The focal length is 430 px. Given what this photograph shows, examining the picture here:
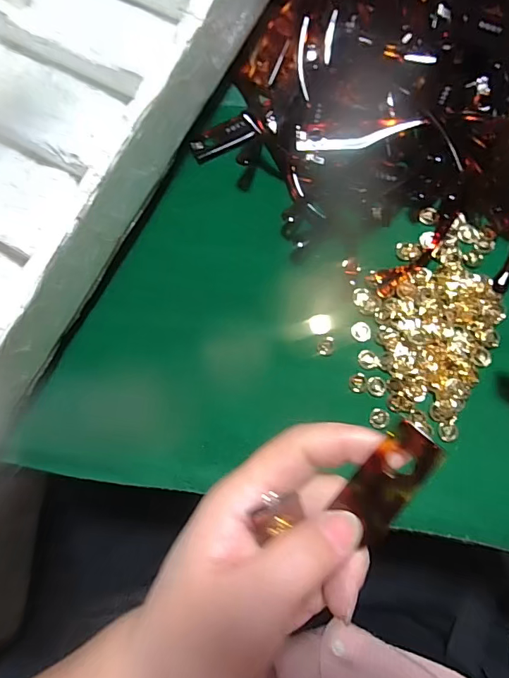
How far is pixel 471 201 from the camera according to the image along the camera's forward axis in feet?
0.940

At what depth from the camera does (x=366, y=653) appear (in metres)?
0.285

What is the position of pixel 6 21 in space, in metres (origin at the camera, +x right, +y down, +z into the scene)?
(-0.174, -0.224, 0.305)

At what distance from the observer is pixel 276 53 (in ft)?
1.028

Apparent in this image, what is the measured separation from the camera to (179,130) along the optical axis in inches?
11.63

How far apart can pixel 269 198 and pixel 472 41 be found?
0.162 m

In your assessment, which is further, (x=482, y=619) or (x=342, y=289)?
(x=482, y=619)

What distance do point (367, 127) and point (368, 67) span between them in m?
0.041

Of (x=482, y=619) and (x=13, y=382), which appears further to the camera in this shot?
(x=482, y=619)

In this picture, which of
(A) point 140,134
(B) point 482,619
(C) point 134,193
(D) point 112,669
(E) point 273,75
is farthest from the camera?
(B) point 482,619

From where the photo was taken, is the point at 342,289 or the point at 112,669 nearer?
the point at 112,669

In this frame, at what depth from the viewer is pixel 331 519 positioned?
0.163 m

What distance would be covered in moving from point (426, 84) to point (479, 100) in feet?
0.115

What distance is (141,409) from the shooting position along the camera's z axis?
29.6cm

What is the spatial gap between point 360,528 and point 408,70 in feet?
0.947

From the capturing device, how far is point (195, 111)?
30.0 cm

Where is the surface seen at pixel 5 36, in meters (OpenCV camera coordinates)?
(-0.185, -0.225, 0.322)

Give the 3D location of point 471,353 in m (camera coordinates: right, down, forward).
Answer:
(0.137, 0.009, 0.275)

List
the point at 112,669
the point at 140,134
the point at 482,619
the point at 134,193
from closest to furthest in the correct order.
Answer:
1. the point at 112,669
2. the point at 140,134
3. the point at 134,193
4. the point at 482,619

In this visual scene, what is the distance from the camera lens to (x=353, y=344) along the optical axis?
28.6cm

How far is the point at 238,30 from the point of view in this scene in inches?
11.72

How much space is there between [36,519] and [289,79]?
1.043 metres

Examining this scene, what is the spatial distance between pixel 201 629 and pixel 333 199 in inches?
10.08
